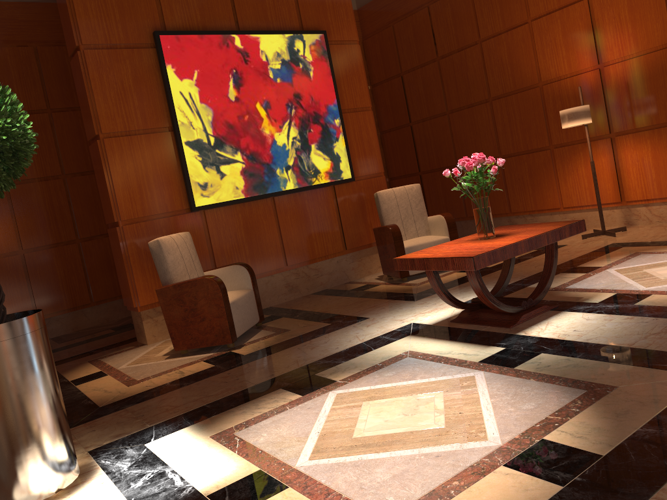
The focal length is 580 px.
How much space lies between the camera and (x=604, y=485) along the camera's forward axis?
1802mm

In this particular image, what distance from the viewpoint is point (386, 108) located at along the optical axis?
961 centimetres

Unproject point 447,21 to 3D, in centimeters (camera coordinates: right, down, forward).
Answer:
(163, -293, 822)

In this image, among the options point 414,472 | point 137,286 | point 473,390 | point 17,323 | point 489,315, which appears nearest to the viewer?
point 414,472

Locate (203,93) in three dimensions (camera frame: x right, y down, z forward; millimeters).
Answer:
(-1278, -1314, 5676)

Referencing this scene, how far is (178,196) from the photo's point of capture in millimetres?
5535

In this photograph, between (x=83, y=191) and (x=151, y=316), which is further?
(x=83, y=191)

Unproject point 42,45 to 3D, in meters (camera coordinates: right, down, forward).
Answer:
(-3.51, -2.20, 6.97)

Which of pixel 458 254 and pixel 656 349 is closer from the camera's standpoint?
pixel 656 349

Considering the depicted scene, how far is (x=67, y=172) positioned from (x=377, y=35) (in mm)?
5259

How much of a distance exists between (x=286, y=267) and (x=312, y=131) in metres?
1.52

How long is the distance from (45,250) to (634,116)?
22.7 ft

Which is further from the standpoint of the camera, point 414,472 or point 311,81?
point 311,81

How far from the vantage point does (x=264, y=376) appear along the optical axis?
364 cm

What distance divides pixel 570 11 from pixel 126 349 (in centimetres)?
610

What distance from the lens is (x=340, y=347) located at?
3.97 metres

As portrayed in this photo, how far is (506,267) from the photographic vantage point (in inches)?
170

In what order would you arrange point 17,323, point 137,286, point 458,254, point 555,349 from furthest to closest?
1. point 137,286
2. point 458,254
3. point 555,349
4. point 17,323

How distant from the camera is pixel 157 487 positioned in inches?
94.3

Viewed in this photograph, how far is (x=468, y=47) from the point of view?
8046 mm

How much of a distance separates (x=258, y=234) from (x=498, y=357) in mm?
3363

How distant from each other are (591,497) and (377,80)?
28.1 ft

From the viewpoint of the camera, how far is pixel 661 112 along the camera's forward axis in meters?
6.15
